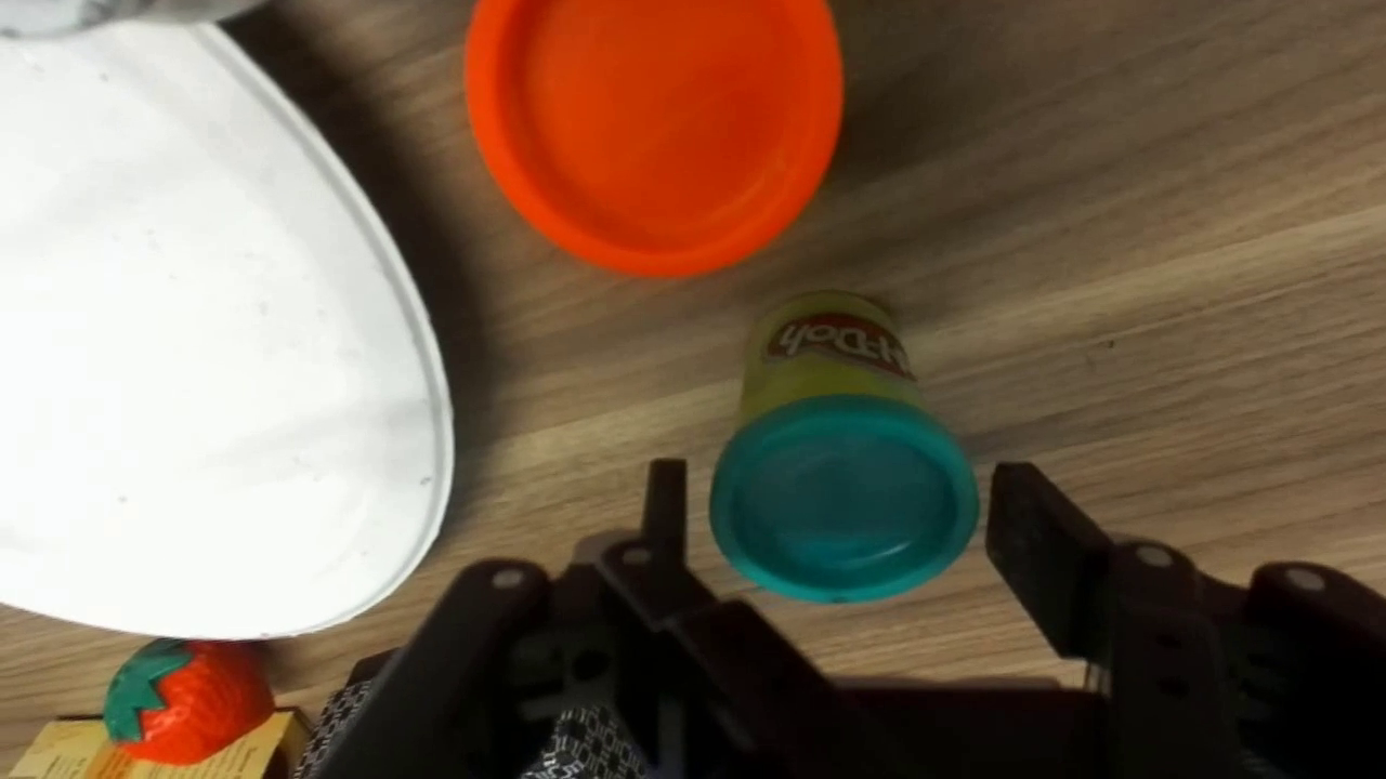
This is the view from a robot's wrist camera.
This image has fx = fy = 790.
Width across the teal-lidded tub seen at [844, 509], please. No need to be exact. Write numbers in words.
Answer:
four centimetres
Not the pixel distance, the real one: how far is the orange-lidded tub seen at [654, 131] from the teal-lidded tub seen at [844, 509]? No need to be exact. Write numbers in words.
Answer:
seven centimetres
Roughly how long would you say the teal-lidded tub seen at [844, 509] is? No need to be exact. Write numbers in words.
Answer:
seven centimetres
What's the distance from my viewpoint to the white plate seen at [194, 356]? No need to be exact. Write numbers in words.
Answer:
twenty-one centimetres
